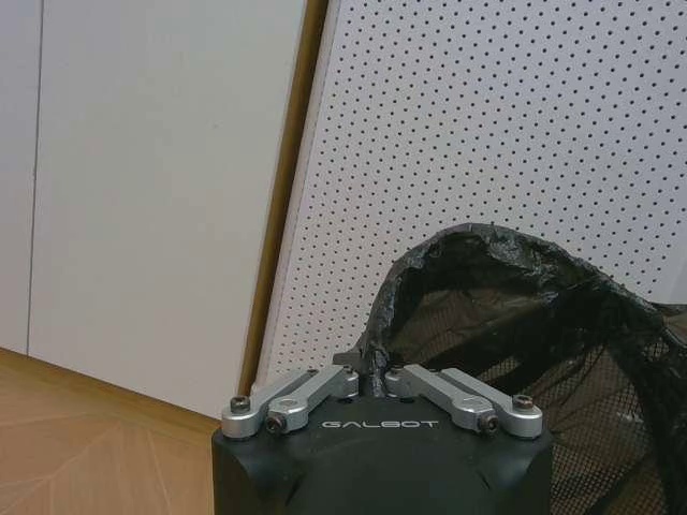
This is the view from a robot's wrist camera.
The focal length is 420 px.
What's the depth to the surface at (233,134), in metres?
I'd say 0.608 m.
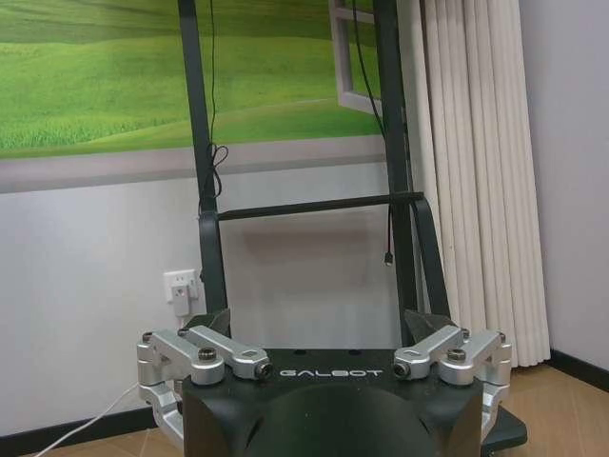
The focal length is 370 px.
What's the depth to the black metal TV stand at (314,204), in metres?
I'd say 0.802 m.
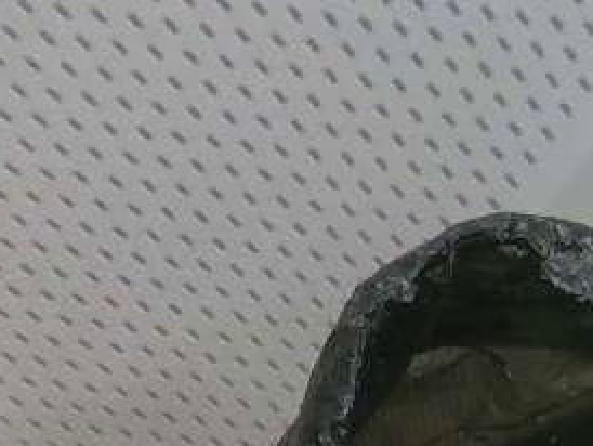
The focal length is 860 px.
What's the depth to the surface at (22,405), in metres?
I'd say 0.584 m.
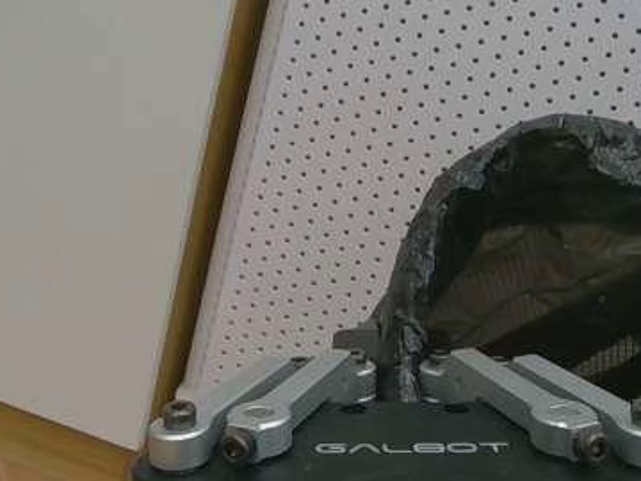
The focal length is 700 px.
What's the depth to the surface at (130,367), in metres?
I'd say 0.708 m.
